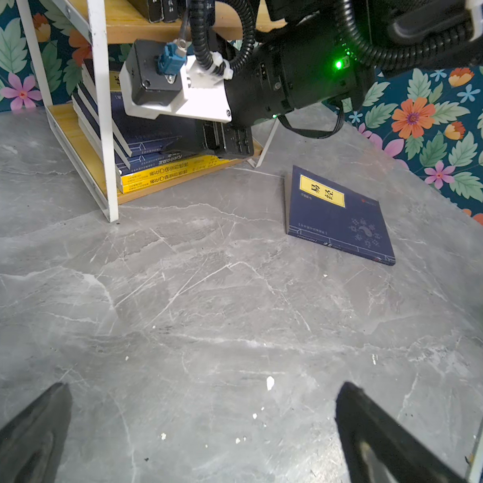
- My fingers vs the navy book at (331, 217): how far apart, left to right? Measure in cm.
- 22 centimetres to the right
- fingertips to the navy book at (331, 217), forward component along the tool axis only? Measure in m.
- 0.36 metres
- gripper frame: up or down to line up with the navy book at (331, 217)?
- down
